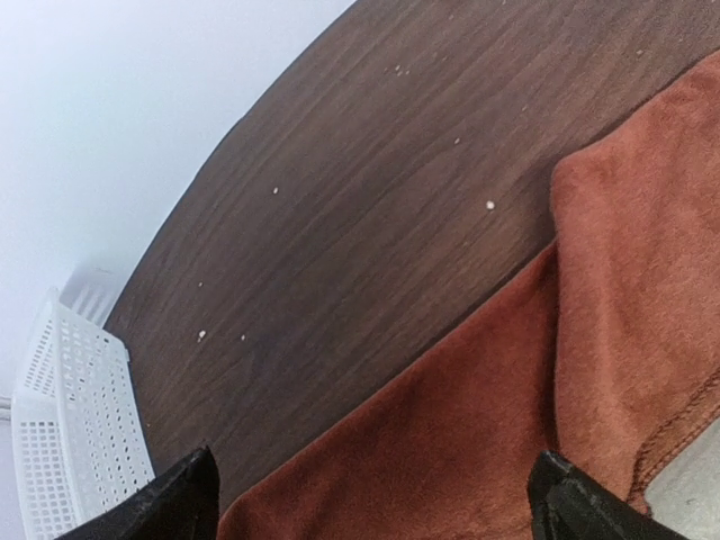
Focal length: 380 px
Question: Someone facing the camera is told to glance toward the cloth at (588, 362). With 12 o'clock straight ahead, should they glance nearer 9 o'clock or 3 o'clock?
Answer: 9 o'clock

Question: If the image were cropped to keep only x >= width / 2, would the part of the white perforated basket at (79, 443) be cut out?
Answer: yes

